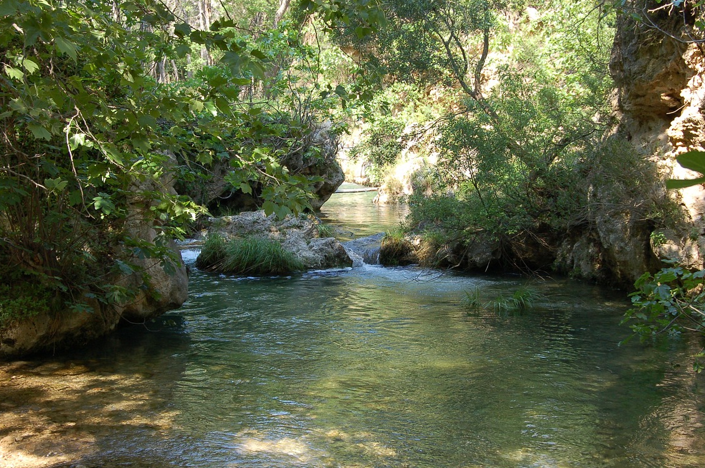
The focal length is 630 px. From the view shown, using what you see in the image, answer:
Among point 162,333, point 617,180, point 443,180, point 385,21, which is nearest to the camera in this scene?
point 385,21

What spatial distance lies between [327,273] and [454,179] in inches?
137

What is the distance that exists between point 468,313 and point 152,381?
5133mm

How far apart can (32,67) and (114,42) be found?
1.76ft

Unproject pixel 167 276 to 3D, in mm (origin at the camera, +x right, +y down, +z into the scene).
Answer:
(-2536, 578, 8647)

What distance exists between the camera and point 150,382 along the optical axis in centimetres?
645

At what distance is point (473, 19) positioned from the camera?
14.2 metres

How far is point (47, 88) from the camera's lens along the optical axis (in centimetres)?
423

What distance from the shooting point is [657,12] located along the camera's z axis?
10.0m

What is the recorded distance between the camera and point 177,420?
17.8 ft

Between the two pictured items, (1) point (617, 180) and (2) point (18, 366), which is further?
(1) point (617, 180)

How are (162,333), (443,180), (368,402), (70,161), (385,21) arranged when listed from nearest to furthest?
1. (385,21)
2. (368,402)
3. (70,161)
4. (162,333)
5. (443,180)

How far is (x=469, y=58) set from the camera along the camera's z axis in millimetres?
16960

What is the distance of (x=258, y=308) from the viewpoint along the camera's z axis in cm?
1007

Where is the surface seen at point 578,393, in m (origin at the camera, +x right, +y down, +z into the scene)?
(2.25, 1.58, 6.20)

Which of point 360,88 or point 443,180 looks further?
point 443,180

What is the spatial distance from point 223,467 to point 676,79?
9199 millimetres

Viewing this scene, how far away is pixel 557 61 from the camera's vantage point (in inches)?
662

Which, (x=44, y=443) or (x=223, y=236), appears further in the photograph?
(x=223, y=236)

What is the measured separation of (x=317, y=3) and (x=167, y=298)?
5.32 meters

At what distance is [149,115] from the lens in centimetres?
413

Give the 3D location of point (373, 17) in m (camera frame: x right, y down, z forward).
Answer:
(0.16, -1.56, 4.52)

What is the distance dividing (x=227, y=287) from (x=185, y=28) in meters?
8.30
